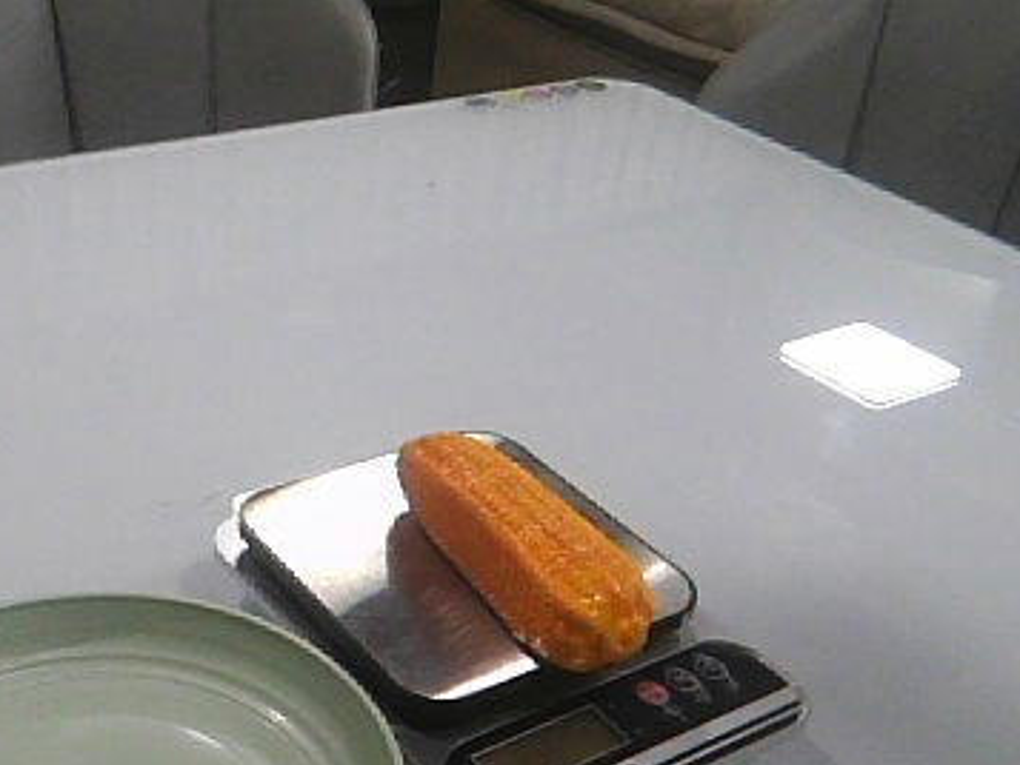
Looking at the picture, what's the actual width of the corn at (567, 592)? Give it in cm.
4.5

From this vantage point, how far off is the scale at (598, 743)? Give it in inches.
18.7

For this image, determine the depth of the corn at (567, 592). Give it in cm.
45.9

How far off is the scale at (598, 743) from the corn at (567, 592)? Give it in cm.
5.5

